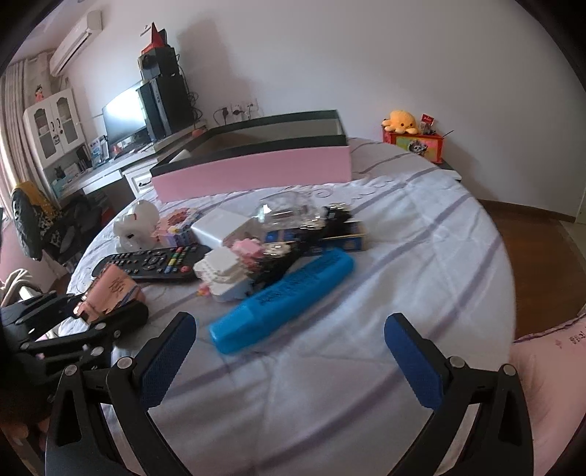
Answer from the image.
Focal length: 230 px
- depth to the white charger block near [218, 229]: 182 mm
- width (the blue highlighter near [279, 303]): 24 mm
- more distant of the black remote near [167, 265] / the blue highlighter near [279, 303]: The black remote
